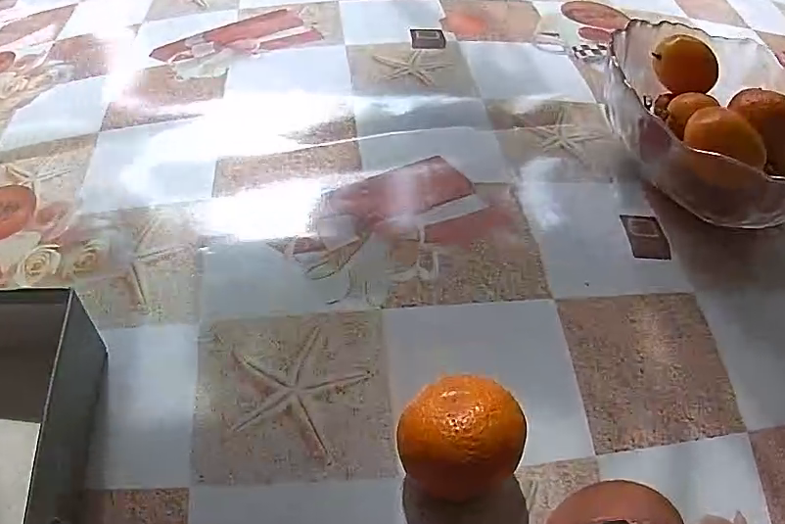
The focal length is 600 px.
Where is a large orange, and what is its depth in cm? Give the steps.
Position in the image: (465, 428)
Opposite edges: (403, 465), (519, 406)
Apparent size = sqrt((519 - 403)**2 + (465 - 406)**2) = 130 px
Real size ~ 3.6 cm
Distance = focal length * real size / apparent size = 600 * 3.6 / 130 = 16.6 cm
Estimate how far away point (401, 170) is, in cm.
25.5
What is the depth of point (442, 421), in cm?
15.9
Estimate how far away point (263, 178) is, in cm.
25.7
